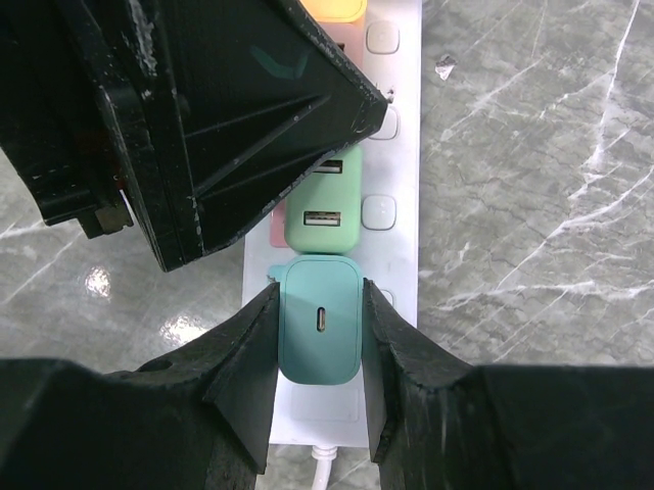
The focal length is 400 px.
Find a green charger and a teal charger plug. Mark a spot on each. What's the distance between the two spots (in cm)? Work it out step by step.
Green charger: at (323, 208), depth ≈ 14.0 cm
Teal charger plug: at (321, 290), depth ≈ 13.7 cm
Offset across the image ≈ 2.8 cm
Depth offset = 14.0 − 13.7 = 0.3 cm
Total distance = √(offset across the image² + depth offset²) = √(2.8² + 0.3²) = 2.8 cm
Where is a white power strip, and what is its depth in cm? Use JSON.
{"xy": [314, 415], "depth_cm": 17.2}
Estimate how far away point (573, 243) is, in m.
0.21
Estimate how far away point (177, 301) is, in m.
0.21
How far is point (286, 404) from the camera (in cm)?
17.3
